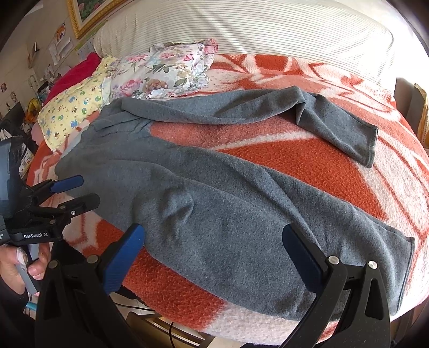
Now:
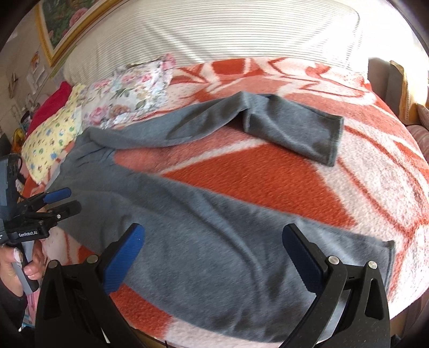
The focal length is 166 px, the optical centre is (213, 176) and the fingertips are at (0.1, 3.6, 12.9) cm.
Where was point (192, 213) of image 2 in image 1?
[255, 191]
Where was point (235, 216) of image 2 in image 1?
[301, 197]
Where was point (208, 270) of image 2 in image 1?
[273, 250]
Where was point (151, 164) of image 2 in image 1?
[195, 140]
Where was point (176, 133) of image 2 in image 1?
[226, 114]
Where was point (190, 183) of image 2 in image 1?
[252, 162]
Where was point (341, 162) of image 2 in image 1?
[375, 165]
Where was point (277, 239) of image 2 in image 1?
[335, 222]
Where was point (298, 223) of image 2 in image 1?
[353, 209]
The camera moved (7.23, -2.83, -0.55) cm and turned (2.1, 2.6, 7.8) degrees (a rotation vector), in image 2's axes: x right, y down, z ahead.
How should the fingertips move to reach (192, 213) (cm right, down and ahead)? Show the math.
Same point in image 1: (255, 191)
Lens distortion: small
Corrected for the turn = (255, 191) rotated by (-2.1, -2.6, -7.8) degrees = (249, 192)
Parallax in x = 249 - 192 = 57 px
Pixels from centre = 249 - 213 = 36 px
Depth = (focal length * move right - pixels from centre * move ahead) / parallax = (166 * 7.23 - 36 * (-0.55)) / 57 = (1200.18 - (-19.8)) / 57 = 1219.98 / 57 = 21.4 cm
Right of the camera: about -2.8 cm
Down from the camera: about 4.9 cm
From the fingertips = (right, down, depth) - fingertips = (-2.8, 4.9, 21.4) - (0.1, 3.6, 12.9) = (-2.9, 1.3, 8.5) cm
Between the fingers? no
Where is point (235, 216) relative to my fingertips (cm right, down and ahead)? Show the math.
Same point in image 1: (301, 197)
Lens distortion: too large to triangulate
Depth: about 18.4 cm
Right of the camera: about 2.5 cm
Down from the camera: about 4.6 cm
From the fingertips = (right, down, depth) - fingertips = (2.5, 4.6, 18.4) - (0.1, 3.6, 12.9) = (2.4, 1.0, 5.5) cm
Between the fingers? no
